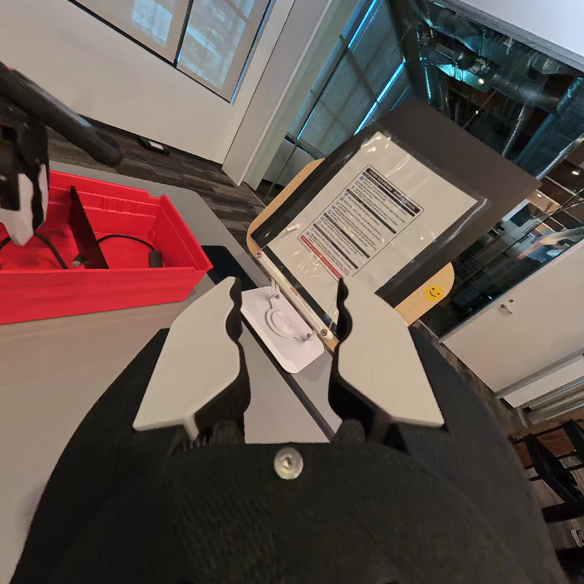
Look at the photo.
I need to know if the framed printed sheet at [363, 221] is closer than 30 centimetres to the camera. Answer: No
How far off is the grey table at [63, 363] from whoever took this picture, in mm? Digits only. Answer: 299
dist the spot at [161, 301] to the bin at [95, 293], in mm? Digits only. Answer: 110
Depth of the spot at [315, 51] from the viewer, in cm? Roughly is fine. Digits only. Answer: 281
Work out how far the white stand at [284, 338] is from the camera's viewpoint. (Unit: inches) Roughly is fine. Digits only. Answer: 22
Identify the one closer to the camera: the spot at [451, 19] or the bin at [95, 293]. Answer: bin at [95, 293]
